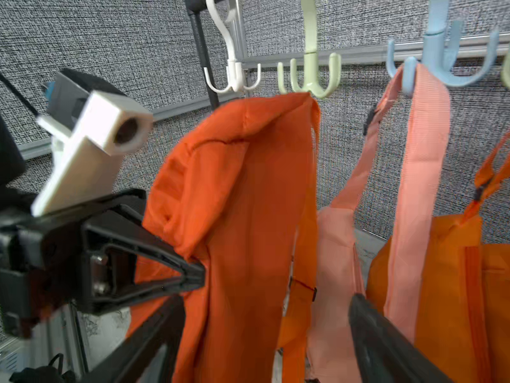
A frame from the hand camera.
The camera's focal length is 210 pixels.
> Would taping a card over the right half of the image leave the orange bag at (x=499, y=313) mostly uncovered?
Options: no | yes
no
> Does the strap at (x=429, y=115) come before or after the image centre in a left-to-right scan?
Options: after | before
after
